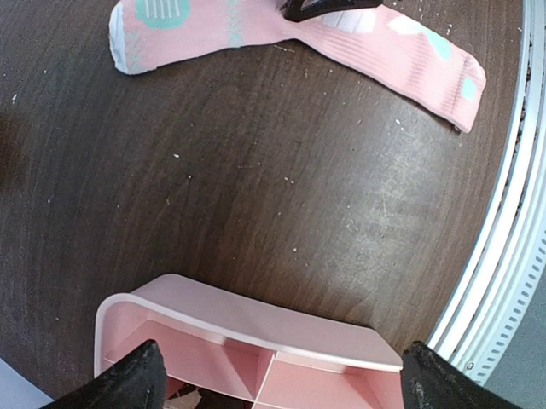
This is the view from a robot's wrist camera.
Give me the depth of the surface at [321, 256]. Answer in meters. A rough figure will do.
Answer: About 0.24 m from the camera.
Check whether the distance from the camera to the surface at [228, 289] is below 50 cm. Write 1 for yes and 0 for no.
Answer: 1
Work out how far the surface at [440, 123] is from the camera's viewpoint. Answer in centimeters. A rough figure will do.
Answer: Close to 23 cm.
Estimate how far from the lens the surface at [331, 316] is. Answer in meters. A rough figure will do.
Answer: Around 0.24 m.
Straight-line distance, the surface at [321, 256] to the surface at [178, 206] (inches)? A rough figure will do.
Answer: Roughly 5 in in a straight line.
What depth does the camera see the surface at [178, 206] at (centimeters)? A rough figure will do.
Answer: The surface at [178, 206] sits about 23 cm away.
